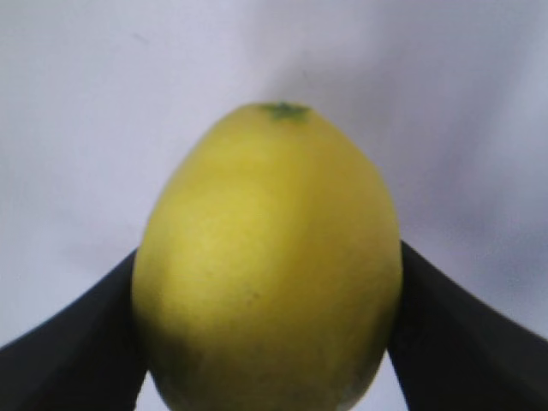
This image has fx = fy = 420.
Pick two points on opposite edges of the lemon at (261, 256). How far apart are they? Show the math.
Physical size ≈ 5.8 cm
Opposite edges: (136, 256), (400, 256)
Size in pixels = 400 - 136 = 264 px
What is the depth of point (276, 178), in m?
0.079
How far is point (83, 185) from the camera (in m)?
0.165
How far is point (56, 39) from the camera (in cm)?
13.4
